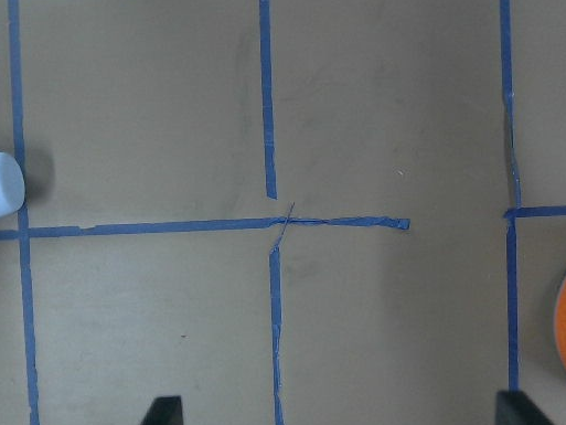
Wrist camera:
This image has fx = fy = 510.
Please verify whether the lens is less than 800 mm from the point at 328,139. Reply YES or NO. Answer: YES
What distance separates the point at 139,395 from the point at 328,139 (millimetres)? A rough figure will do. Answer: I get 316 mm.
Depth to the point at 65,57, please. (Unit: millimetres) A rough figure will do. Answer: It's roughly 504 mm from the lens.
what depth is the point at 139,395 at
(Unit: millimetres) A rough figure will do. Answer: 511 mm.
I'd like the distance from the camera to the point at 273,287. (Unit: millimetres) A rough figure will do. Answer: Depth: 509 mm.
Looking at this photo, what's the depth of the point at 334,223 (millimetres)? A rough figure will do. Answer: Roughly 507 mm.
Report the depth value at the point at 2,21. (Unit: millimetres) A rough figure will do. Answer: 504 mm or so.
